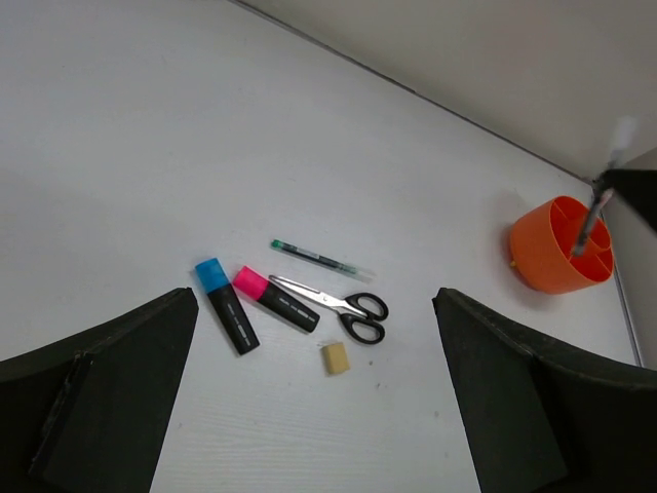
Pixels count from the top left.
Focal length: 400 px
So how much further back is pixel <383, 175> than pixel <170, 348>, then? 480 mm
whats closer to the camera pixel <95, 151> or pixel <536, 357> Pixel <536, 357>
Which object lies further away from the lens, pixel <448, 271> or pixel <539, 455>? Pixel <448, 271>
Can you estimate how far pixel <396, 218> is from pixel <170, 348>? 488 mm
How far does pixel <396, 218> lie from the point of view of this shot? 586 mm
